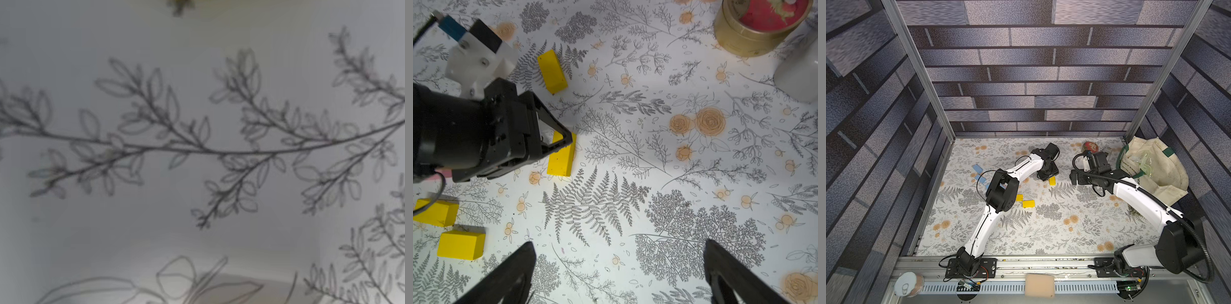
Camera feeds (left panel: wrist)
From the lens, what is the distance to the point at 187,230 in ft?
0.291

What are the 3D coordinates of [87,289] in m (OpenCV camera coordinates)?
(-0.023, 0.027, 0.086)

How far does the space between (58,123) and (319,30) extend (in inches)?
2.09

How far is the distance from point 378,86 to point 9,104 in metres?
0.075

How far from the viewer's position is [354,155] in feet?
0.316

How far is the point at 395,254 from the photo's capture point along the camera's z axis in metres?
0.108

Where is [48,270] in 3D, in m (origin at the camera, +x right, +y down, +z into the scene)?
(-0.030, 0.022, 0.083)

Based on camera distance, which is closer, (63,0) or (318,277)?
(63,0)

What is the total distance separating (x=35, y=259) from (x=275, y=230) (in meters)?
0.050

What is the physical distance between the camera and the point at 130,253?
0.087m

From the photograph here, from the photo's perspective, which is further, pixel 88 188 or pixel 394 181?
pixel 394 181

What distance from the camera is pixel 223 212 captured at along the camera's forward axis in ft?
0.295

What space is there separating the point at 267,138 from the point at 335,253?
35mm

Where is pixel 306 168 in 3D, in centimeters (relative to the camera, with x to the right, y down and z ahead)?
(2.4, 0.4, 9.3)

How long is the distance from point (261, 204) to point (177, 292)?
0.026 metres

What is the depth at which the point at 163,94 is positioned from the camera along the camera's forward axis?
81mm

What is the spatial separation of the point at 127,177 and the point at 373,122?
56 millimetres

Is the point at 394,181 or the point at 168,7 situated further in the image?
the point at 394,181

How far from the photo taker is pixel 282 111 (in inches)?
3.48

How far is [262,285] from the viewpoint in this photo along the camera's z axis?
98 mm

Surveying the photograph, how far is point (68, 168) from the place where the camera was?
0.080 metres
